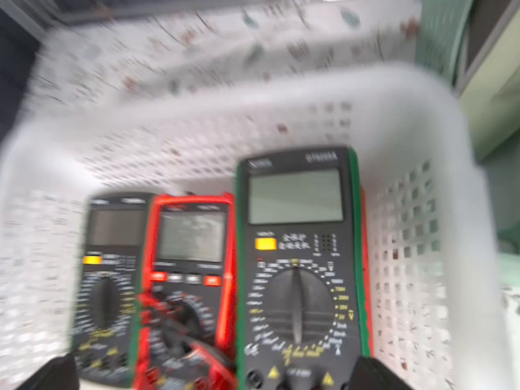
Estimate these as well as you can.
1. If the red multimeter located at (184, 383) slides left in the image, does the sideways gap between it and the small black multimeter located at (105, 334) get smaller?
yes
2. Which side of the image, left or right, is farther from the small black multimeter located at (105, 334)?
right
